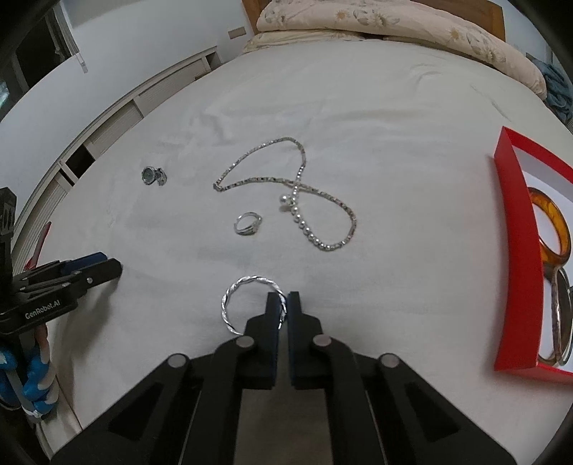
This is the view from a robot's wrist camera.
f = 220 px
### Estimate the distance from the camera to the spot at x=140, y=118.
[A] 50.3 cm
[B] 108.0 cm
B

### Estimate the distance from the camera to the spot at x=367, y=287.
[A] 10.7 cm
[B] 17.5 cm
A

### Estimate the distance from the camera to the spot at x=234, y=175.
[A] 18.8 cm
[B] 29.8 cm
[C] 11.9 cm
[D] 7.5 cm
A

